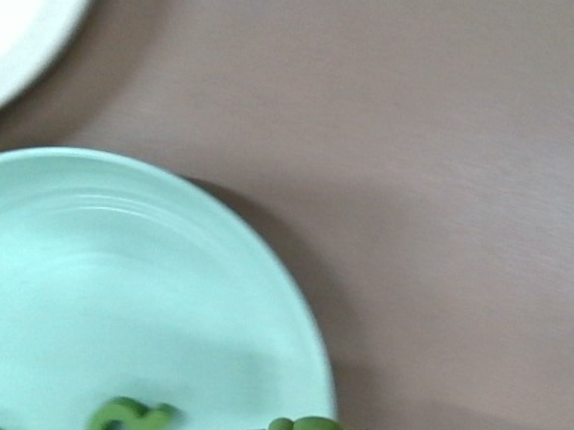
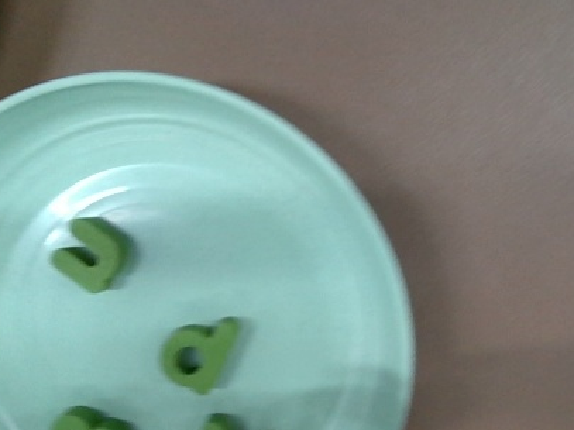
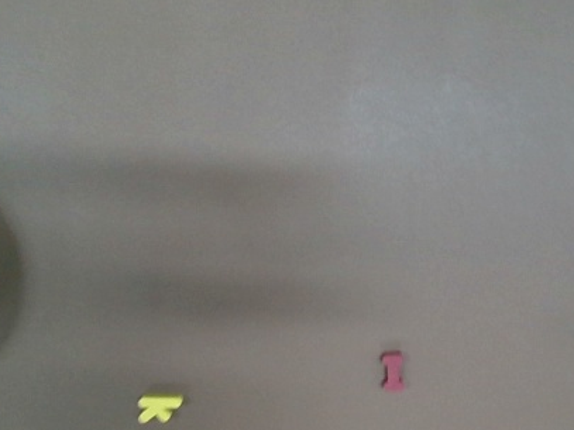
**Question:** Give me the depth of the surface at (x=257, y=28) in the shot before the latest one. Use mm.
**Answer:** I'd say 211mm.

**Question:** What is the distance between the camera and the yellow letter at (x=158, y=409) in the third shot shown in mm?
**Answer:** The camera is 445mm from the yellow letter at (x=158, y=409) in the third shot shown.

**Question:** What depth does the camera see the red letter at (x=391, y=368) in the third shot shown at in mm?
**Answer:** I'd say 430mm.

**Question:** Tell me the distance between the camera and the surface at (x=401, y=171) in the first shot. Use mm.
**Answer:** The surface at (x=401, y=171) in the first shot sits about 212mm away.

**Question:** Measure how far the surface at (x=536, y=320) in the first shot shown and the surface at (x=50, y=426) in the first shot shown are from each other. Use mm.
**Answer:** I'd say 204mm.

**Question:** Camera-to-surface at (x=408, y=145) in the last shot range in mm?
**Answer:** I'd estimate 416mm.

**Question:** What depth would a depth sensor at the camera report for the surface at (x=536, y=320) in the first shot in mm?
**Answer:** Roughly 204mm from the viewpoint.

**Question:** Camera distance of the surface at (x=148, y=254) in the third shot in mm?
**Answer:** The camera is 439mm from the surface at (x=148, y=254) in the third shot.

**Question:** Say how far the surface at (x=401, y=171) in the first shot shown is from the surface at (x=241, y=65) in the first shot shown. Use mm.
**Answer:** The distance is about 75mm.

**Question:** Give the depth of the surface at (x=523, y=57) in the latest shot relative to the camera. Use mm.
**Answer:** Its depth is about 403mm.

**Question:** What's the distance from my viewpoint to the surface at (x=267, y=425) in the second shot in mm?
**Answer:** I'd say 215mm.

